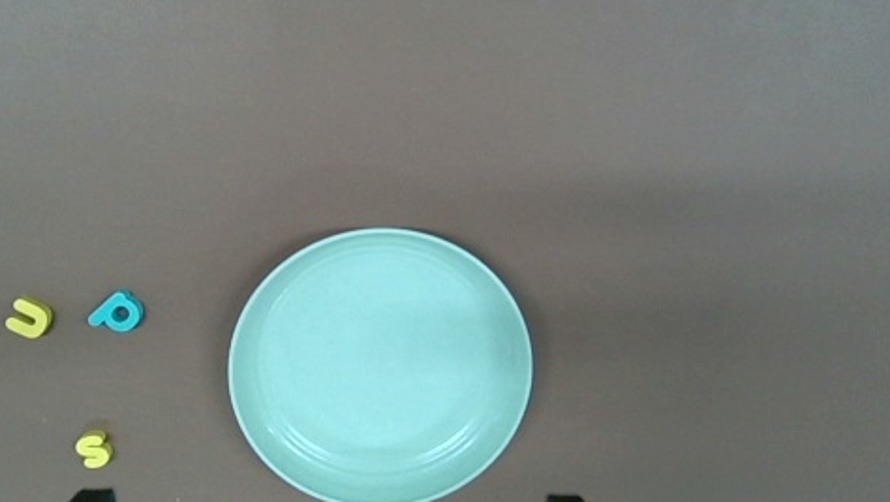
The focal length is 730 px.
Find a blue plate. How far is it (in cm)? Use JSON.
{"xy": [378, 373], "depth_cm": 49.6}
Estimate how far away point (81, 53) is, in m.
0.440
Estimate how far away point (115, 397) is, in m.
0.498
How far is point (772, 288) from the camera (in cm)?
49.1
